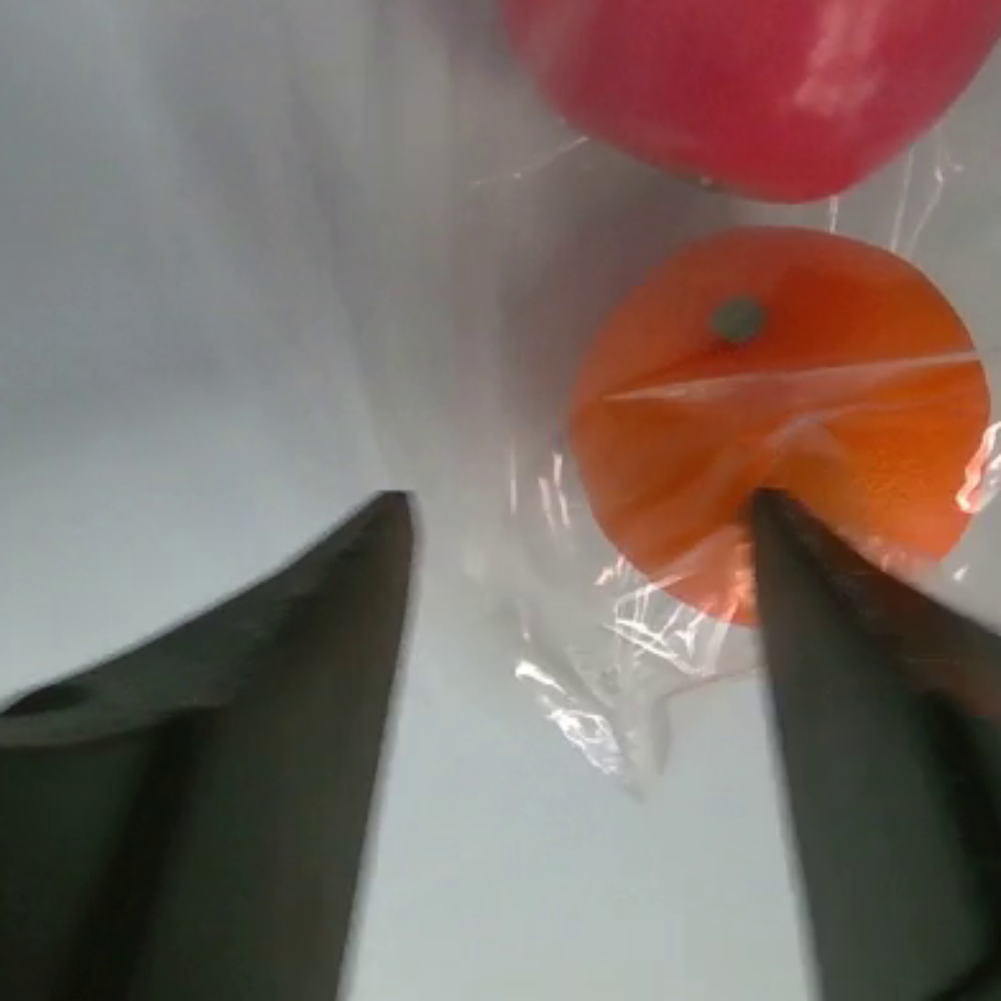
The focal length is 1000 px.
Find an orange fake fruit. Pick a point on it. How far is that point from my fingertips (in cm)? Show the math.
Where the fingertips would meet: pixel (566, 512), depth ~ 14.9 cm
Orange fake fruit: pixel (800, 363), depth ~ 15.8 cm
Forward = object depth - fingertip depth = 15.8 - 14.9 = 0.9 cm
Right of the fingertips ~ 3.7 cm
Down from the fingertips ~ -2.2 cm
Straight-line distance = sqrt(forward**2 + right**2 + down**2) = sqrt(0.9**2 + 3.7**2 + (-2.2)**2) = 4.4 cm
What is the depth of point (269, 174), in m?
0.159
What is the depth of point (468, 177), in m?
0.177
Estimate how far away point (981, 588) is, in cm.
32.0
